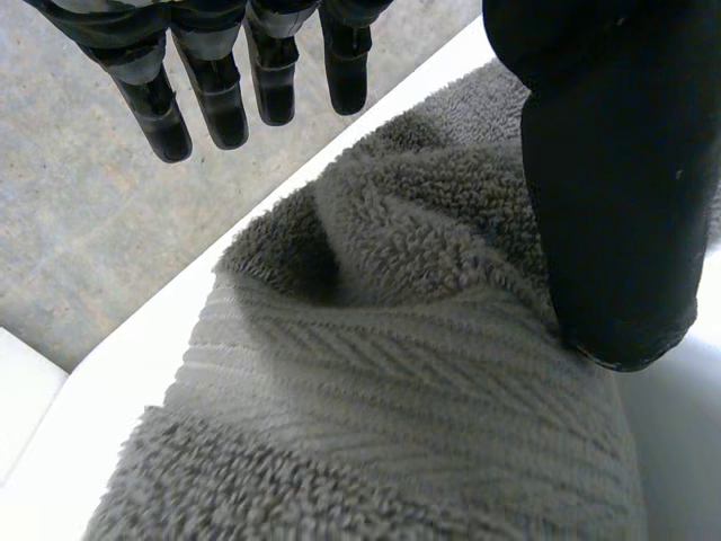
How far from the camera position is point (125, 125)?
1.943ft

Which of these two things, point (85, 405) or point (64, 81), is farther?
point (64, 81)

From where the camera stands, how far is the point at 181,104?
1.992 ft

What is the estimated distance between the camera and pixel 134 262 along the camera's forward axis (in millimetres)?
641

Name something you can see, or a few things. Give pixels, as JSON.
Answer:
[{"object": "bunched towel", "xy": [394, 395]}]

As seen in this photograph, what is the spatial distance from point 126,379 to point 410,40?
0.61 meters

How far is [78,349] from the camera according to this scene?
0.65 metres

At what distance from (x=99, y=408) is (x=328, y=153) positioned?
0.43m

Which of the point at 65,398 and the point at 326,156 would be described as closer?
the point at 65,398

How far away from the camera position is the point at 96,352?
624 mm

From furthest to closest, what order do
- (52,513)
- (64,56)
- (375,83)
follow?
(375,83), (64,56), (52,513)

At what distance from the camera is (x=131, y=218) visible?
24.60 inches

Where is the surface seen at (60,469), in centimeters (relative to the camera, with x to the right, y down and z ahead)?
(-24.6, 15.9, 35.8)

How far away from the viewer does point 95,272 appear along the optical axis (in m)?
0.63

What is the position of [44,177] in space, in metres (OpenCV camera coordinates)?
(-0.419, -0.128, 0.578)

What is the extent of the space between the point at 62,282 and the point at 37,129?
0.21 meters

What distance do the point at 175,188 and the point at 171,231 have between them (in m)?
0.06

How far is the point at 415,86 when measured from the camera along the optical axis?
2.092 ft
